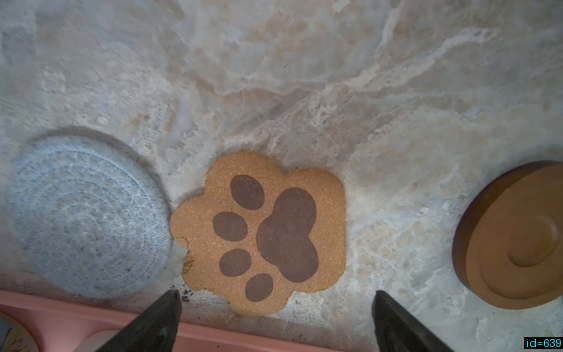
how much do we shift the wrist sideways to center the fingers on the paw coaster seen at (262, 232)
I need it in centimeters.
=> left by 0.5 cm
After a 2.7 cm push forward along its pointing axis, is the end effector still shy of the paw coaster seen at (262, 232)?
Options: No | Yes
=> Yes
